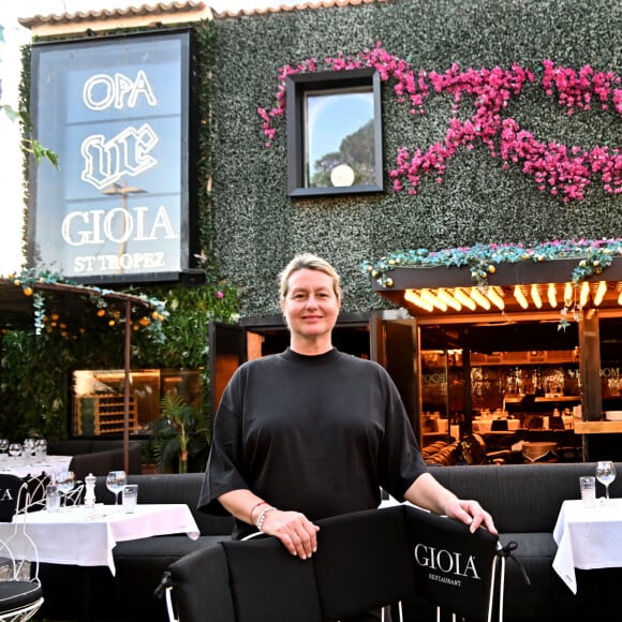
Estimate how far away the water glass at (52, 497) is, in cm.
560.2
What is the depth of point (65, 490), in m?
5.652
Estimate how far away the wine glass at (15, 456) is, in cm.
875.8
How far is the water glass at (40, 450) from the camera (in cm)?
954.7
